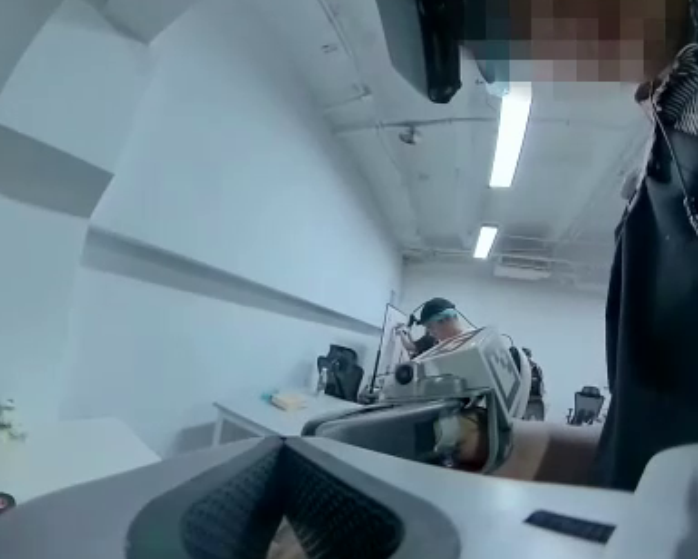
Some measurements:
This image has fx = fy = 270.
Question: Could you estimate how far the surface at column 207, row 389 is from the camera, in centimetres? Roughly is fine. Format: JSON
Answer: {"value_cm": 112}

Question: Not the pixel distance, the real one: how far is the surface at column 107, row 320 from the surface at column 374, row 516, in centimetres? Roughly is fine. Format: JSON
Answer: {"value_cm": 105}

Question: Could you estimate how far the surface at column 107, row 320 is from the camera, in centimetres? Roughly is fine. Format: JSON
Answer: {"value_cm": 70}

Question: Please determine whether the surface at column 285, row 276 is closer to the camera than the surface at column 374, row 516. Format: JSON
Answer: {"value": false}

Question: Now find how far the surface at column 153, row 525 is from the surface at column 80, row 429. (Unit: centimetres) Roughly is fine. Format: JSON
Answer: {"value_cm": 96}

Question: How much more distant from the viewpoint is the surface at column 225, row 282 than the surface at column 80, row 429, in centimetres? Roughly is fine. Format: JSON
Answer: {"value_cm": 74}

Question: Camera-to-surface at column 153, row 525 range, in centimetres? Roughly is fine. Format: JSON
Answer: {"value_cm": 4}

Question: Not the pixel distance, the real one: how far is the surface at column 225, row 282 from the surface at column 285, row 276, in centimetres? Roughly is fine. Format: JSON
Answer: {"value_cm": 42}

